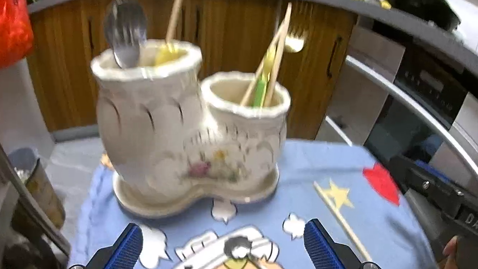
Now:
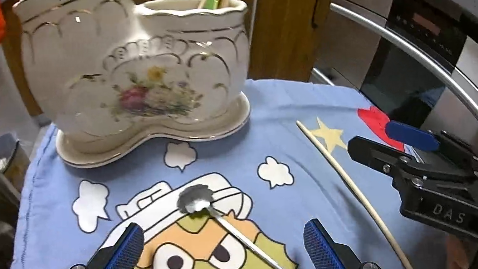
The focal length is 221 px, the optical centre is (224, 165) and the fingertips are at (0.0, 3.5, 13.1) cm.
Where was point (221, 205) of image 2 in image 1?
[256, 252]
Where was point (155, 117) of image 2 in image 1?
[209, 182]
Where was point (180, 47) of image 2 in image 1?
[241, 137]
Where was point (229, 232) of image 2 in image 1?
out of view
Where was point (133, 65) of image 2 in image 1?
[204, 148]
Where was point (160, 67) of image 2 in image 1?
[224, 151]
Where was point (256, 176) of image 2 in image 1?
[282, 230]
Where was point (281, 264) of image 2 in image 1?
out of view
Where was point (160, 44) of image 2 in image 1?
[226, 133]
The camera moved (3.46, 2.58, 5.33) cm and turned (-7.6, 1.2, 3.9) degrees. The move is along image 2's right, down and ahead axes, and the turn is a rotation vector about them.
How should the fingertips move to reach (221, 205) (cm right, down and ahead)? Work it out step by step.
Same point in image 1: (256, 252)
Lens distortion: too large to triangulate
Depth by eye ~ 16.2 cm
Right of the camera = (x - centre x) * depth / focal length = (221 - 224) * 16.2 / 221 = -0.2 cm
Down from the camera = (y - centre y) * depth / focal length = (205 - 165) * 16.2 / 221 = 2.9 cm
From the fingertips = (right, down, depth) - fingertips = (-0.2, 2.9, 16.2) - (0.0, 3.5, 13.1) = (-0.2, -0.6, 3.1) cm
Would closing now pinch that exact spot? no
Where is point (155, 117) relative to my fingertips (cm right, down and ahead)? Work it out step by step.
Same point in image 1: (209, 182)
Lens distortion: too large to triangulate
Depth by eye ~ 16.2 cm
Right of the camera ~ -5.4 cm
Down from the camera ~ -3.7 cm
From the fingertips = (right, down, depth) - fingertips = (-5.4, -3.7, 16.2) - (0.0, 3.5, 13.1) = (-5.4, -7.2, 3.1) cm
Would closing now pinch that exact spot? no
